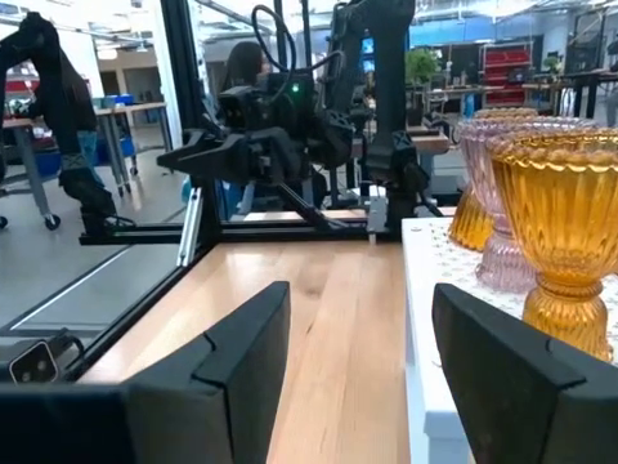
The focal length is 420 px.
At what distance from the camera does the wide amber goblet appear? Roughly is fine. about 14 centimeters
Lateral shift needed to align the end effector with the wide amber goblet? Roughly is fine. right 8 centimeters
